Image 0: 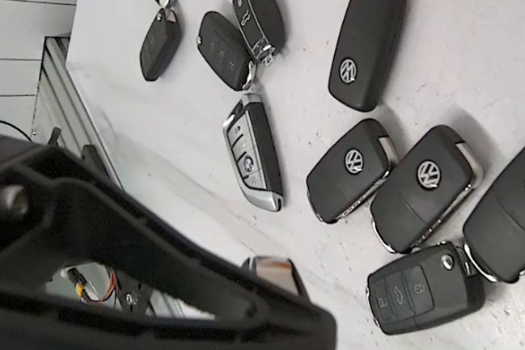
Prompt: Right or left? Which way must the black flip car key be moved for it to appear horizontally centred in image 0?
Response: left

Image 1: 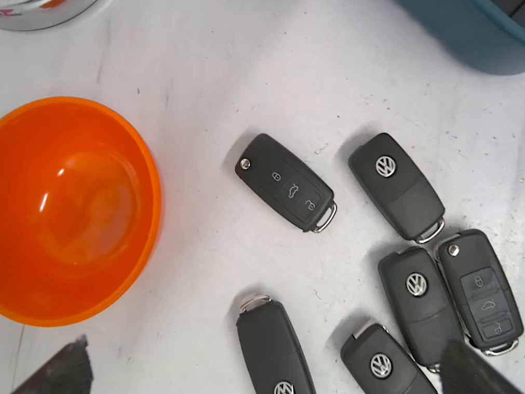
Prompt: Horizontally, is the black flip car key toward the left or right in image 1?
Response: right

